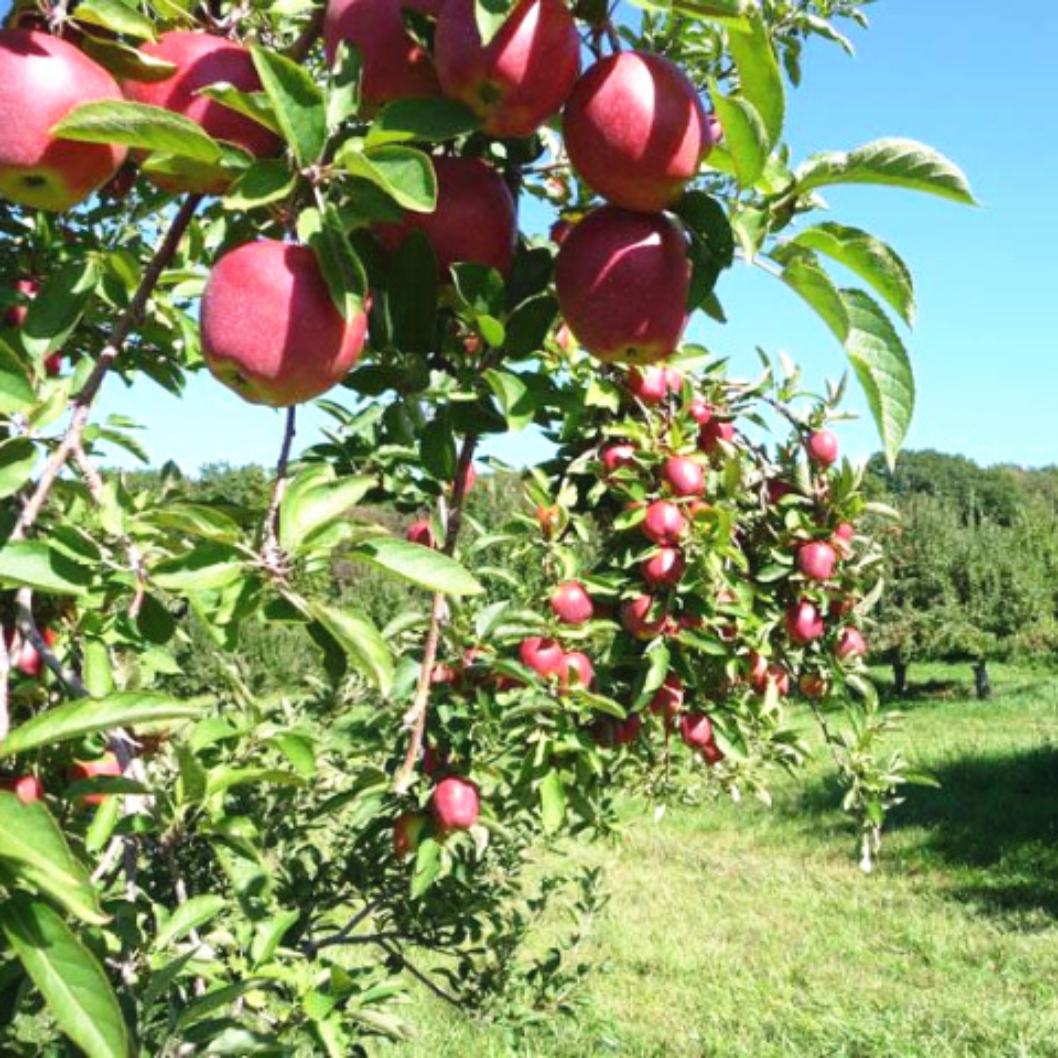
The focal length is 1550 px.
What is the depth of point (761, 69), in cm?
74.6
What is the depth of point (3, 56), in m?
0.767
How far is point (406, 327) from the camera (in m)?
0.815
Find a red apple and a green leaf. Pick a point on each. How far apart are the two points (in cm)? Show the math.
Red apple: pixel (276, 325), depth ≈ 77.0 cm
Green leaf: pixel (887, 168), depth ≈ 80.6 cm
Offset across the image ≈ 32.0 cm
Depth offset = 80.6 - 77.0 = 3.6 cm
Total distance = sqrt(offset across the image^2 + depth offset^2) = sqrt(32.0^2 + 3.6^2) = 32.2 cm
